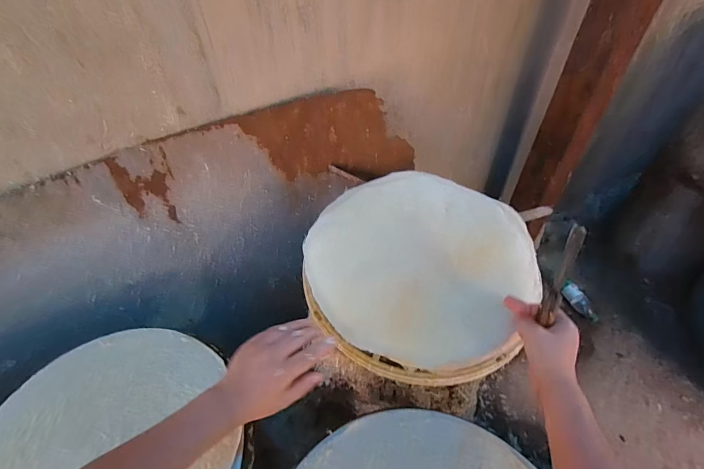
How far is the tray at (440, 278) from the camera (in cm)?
64.0
